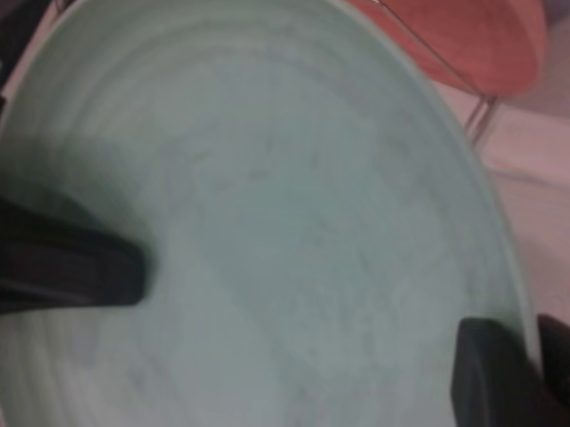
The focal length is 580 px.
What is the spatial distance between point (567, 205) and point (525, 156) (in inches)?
1.36

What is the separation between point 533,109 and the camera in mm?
307

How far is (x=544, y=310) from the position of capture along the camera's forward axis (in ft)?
0.911

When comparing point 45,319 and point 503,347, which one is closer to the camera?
point 503,347

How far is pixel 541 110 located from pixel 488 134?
28 mm

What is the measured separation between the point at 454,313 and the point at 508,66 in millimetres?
182

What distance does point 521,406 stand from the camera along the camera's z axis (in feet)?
0.299

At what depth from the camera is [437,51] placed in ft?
0.999

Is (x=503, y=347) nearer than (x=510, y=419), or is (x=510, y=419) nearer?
(x=510, y=419)

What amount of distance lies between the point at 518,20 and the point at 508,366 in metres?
0.174

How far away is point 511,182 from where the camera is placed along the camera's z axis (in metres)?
0.304

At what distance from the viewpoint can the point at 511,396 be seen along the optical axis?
0.307 feet

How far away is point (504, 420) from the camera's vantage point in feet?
0.286

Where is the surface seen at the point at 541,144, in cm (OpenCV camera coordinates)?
(13.0, -3.5, 29.9)

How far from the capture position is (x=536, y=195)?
29.4 centimetres

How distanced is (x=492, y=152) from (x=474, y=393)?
0.243 m

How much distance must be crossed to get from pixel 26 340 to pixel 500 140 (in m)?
0.249

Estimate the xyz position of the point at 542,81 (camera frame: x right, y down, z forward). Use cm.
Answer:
(13.5, -6.9, 30.7)

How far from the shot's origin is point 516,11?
0.752 feet

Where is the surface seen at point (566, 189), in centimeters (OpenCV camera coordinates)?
(13.7, -1.2, 28.5)

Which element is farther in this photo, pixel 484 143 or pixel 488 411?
pixel 484 143

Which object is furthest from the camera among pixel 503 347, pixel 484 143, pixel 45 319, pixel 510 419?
pixel 484 143

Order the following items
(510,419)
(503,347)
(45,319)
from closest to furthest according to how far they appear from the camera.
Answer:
(510,419) < (503,347) < (45,319)
